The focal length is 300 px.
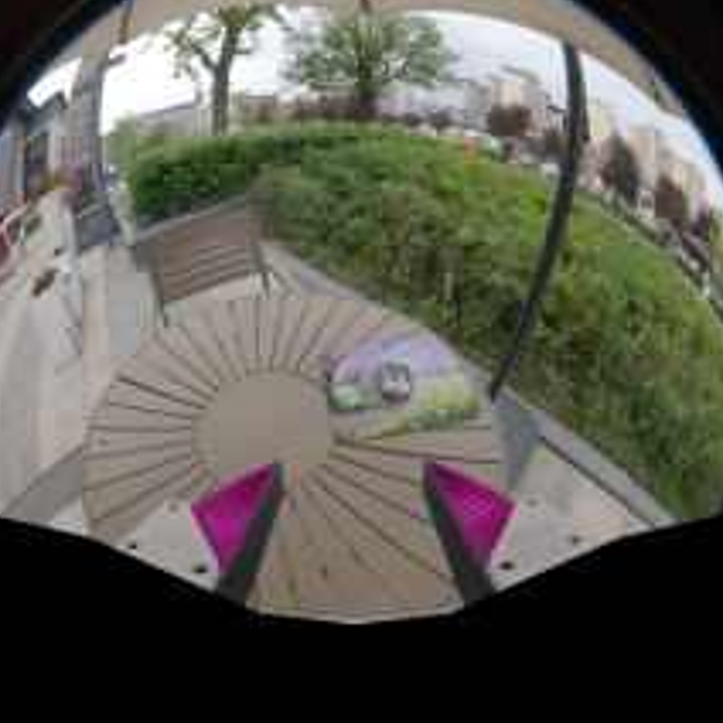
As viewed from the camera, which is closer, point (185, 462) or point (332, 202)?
point (185, 462)

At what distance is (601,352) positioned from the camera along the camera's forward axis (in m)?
1.231

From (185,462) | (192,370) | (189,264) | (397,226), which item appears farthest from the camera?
(397,226)

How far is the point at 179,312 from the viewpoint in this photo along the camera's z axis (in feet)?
5.738

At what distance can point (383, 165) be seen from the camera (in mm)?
2444

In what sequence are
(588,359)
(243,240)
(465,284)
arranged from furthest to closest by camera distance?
1. (465,284)
2. (588,359)
3. (243,240)

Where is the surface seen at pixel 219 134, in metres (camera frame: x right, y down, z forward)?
(-1.697, -2.728, 2.476)

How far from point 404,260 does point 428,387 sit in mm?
1590

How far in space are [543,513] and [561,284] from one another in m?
1.686

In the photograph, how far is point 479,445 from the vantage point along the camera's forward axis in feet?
1.557

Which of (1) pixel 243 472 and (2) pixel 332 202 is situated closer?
(1) pixel 243 472

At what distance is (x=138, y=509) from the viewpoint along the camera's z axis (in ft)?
1.101

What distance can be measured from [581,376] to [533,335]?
0.413m

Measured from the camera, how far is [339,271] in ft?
7.778

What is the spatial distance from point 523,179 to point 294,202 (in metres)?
2.304

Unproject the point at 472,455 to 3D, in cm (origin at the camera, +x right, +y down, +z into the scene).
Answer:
(18.6, 15.8, 46.1)

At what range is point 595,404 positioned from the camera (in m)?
1.303

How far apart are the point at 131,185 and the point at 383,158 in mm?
2839

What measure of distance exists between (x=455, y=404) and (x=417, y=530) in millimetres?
247

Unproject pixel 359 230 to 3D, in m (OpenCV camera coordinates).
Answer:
(-0.010, -1.043, 2.217)

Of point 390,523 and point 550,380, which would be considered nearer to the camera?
point 390,523

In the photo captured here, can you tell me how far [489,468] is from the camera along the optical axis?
0.442 meters

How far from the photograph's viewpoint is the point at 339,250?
7.822 ft
